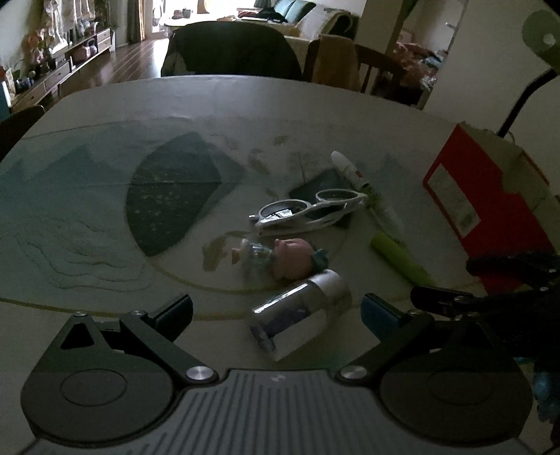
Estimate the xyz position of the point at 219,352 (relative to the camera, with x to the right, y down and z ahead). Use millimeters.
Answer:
(-40, 83, 166)

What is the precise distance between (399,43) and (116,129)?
4.05m

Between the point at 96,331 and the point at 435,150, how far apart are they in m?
0.54

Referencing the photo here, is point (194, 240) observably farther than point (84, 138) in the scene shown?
No

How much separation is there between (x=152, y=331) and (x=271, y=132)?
1.022ft

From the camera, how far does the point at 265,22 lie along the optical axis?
70.52 inches

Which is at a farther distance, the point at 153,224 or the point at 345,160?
the point at 345,160

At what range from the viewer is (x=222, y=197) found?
251 mm

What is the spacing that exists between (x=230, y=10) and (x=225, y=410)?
15.071 feet

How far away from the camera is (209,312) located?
182 millimetres

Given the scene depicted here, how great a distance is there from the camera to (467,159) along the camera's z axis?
0.813ft

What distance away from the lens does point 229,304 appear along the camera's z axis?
0.19 meters

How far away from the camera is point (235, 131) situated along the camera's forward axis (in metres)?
0.32

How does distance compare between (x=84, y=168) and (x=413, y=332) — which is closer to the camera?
(x=413, y=332)

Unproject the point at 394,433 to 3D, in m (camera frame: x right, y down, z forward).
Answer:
(0.023, 0.039, 0.036)

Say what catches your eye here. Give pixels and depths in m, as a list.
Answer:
- dark flat case (324,184): 0.289 m
- patterned tablecloth (140,196): 0.235 m
- red open box (487,207): 0.230 m
- white tube (350,168): 0.292 m
- green marker (399,257): 0.228 m
- silver cylinder bottle (301,313): 0.159 m

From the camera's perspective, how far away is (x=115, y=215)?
0.710ft

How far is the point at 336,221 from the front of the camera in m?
0.26
